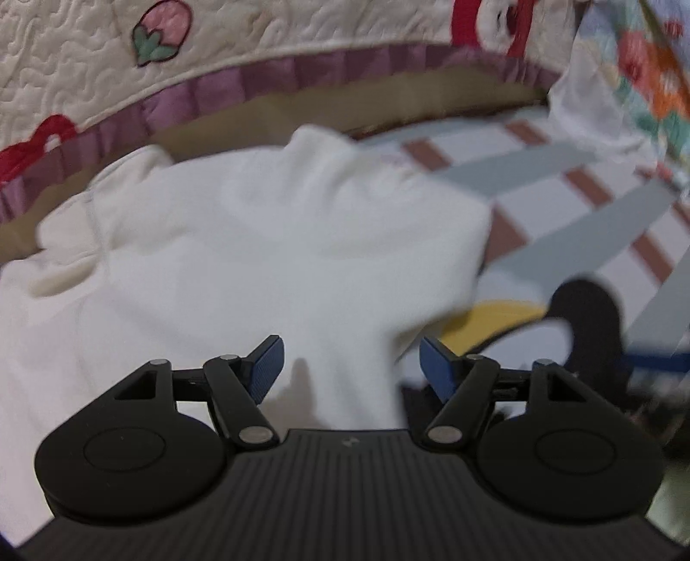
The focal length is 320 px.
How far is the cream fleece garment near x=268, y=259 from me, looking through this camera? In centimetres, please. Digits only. 24.4
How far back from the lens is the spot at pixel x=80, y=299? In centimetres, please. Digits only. 24.4
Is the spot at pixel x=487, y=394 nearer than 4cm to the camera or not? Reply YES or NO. NO
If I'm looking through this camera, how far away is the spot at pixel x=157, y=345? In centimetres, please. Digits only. 21.2
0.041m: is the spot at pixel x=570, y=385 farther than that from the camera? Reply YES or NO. YES
